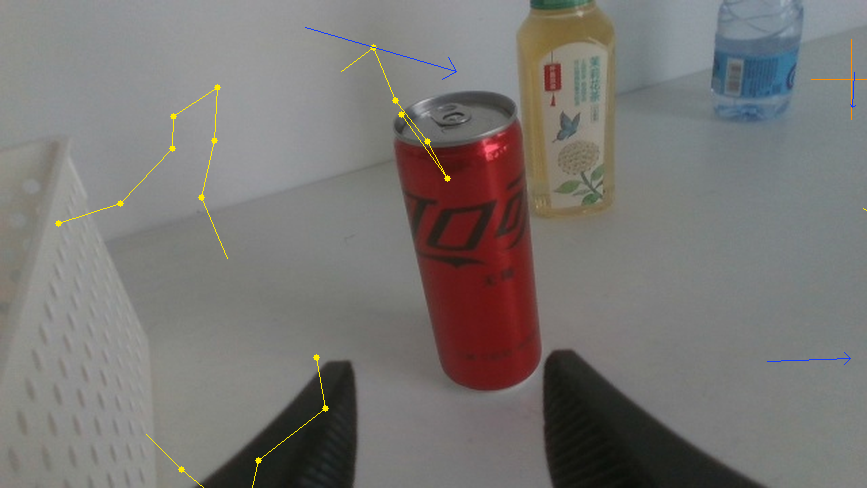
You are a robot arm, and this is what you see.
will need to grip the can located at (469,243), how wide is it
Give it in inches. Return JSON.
{"estimate_in": 2.0}
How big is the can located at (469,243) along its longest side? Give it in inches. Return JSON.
{"estimate_in": 5.8}
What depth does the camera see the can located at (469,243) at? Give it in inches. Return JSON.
{"estimate_in": 10.1}
